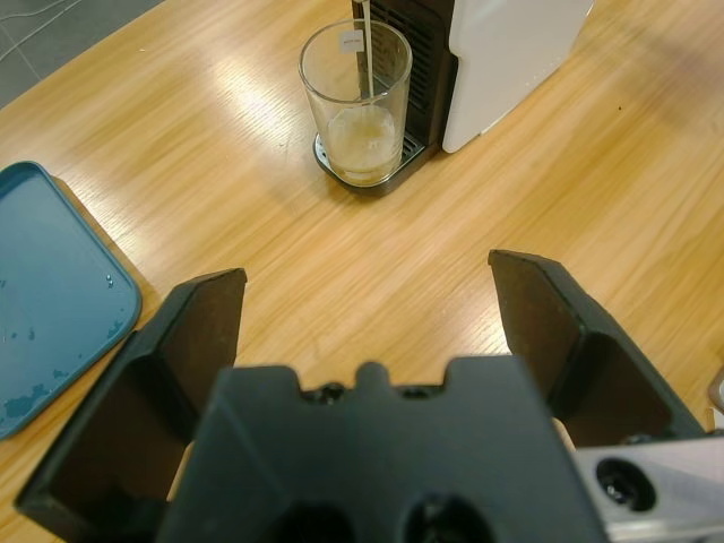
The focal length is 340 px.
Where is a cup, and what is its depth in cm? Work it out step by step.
Location: (358, 108)
Edge pixels: (308, 96), (406, 107)
Apparent size = √((406 - 308)² + (107 - 96)²) = 99 px
Actual size ≈ 6.5 cm
Distance from the camera = focal length · actual size / apparent size = 340 · 6.5 / 99 = 22.3 cm
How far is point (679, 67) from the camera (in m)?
0.338
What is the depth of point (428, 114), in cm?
26.2
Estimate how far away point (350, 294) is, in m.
0.276
